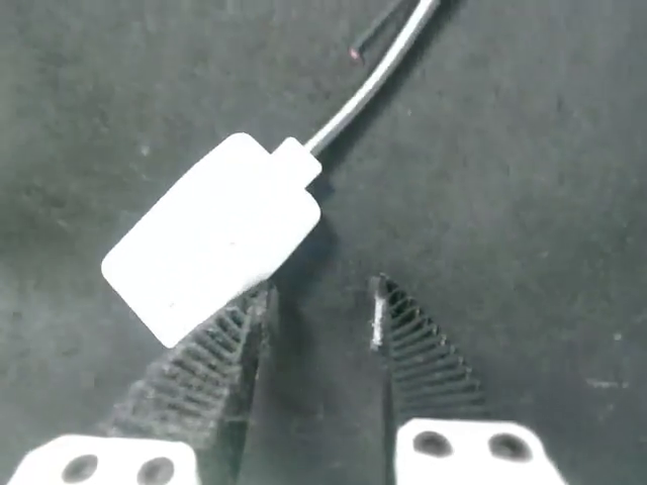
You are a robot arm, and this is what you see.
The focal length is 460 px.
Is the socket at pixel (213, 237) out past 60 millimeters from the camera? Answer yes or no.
Yes
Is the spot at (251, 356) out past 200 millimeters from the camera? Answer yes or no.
No
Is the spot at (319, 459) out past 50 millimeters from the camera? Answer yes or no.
Yes
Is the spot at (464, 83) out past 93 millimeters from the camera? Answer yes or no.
Yes
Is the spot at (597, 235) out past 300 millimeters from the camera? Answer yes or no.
No
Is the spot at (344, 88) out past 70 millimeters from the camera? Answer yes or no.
Yes
